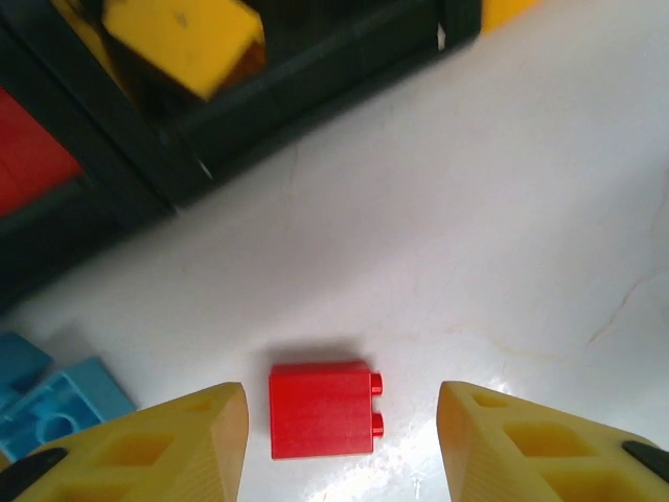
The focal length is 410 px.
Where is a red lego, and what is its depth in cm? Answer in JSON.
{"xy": [321, 413], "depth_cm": 15.1}
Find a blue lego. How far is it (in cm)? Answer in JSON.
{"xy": [79, 397], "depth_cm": 14.2}
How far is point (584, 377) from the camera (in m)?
0.175
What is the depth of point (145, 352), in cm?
16.1
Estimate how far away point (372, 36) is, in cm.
12.5
